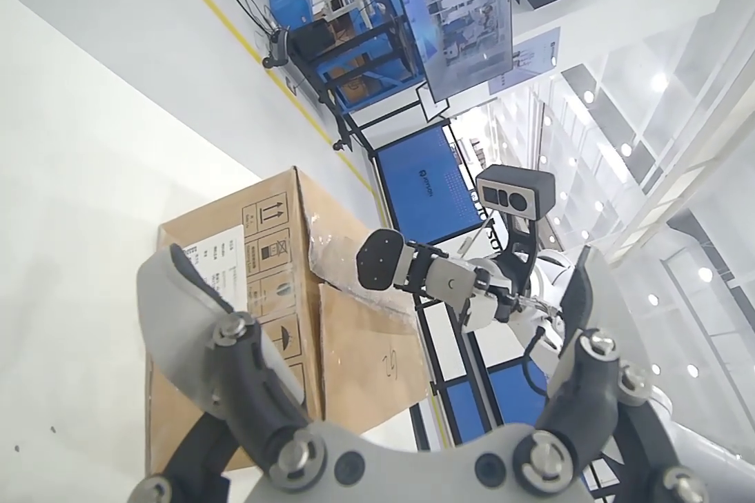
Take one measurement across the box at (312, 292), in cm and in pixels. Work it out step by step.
Physical size ~ 30.8 cm
Edge pixels: (228, 197), (411, 404)
Size in the image = sqrt((411 - 228)**2 + (404 - 197)**2) = 276 px
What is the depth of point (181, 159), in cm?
39.1
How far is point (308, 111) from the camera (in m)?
2.658
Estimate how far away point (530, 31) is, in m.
3.261
